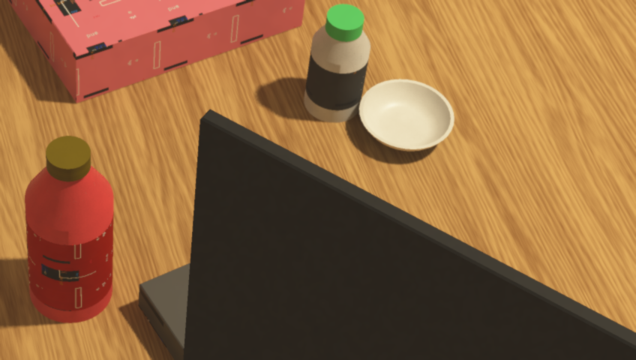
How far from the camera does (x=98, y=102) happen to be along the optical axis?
4.335 ft

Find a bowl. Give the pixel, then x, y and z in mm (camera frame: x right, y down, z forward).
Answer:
[406, 115], at (74, -54, 1343)

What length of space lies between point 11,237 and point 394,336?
54.5 cm

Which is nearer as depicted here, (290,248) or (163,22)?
(290,248)

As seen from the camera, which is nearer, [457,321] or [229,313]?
[457,321]

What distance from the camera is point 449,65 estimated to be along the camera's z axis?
1.39m

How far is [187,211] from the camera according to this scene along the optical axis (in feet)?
4.12

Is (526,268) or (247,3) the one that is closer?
(526,268)

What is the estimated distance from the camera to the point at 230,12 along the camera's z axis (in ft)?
4.40

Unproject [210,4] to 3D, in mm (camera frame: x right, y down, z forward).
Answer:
(-89, -146, 1331)

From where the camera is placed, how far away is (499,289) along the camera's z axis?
26.96 inches

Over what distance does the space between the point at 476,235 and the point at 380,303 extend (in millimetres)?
542

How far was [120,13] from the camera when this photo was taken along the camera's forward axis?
4.307ft

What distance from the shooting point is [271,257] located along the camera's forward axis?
0.76 metres

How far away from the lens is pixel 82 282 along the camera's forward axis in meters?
1.14

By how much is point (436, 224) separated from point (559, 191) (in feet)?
0.37

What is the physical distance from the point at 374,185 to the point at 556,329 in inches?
24.27

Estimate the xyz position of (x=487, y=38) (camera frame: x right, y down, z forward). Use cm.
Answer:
(15.0, -12.5, 142.0)
